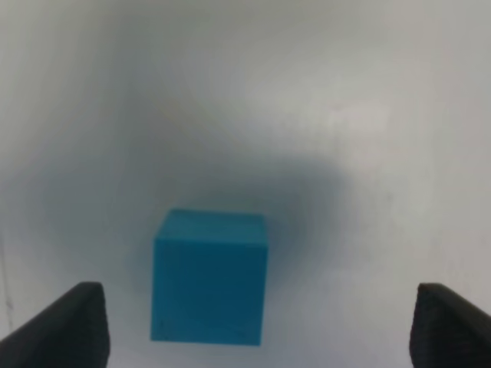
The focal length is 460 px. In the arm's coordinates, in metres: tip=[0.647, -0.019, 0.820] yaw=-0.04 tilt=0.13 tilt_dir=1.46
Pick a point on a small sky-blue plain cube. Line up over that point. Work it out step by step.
Small sky-blue plain cube: at (210, 254)
Where the gripper would land: (256, 232)
Error right in the picture ≈ -0.017 m
Error up in the picture ≈ -0.005 m
Picture right, in the arm's axes = (cos(yaw), sin(yaw)) = (cos(-0.04), sin(-0.04)) = (0.999, -0.040)
Picture up, in the arm's axes = (-sin(yaw), cos(yaw)) = (0.040, 0.999)
Move = error right × picture right + error up × picture up = -0.017 × (0.999, -0.040) + (-0.005) × (0.040, 0.999) = (-0.017, -0.004) m
New position = tip + move = (0.647, -0.019) + (-0.017, -0.004) = (0.630, -0.023) m
Distance to move = √((-0.017)² + (-0.004)²) = 0.017 m
Lined up before the move (within 0.02 m)? 0.017 < 0.02, so yes
